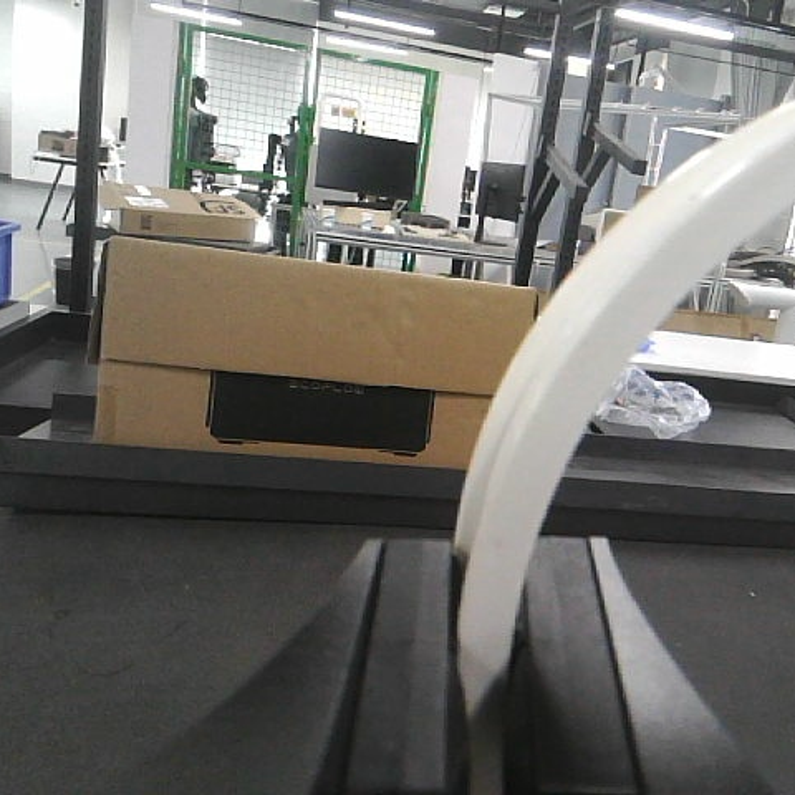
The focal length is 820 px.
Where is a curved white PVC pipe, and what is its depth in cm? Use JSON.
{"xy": [726, 194], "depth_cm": 8.1}
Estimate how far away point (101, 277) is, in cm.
81.5
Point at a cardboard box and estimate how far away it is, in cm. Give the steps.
Pixel: (232, 351)
Opposite edges: (298, 454), (322, 263)
Size in pixels = sqrt((322 - 298)^2 + (454 - 263)^2) = 193 px
Real size ≈ 20.7 cm
Distance = focal length * real size / size in pixels = 820 * 20.7 / 193 = 87.9 cm
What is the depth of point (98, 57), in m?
1.570
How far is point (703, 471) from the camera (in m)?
1.221
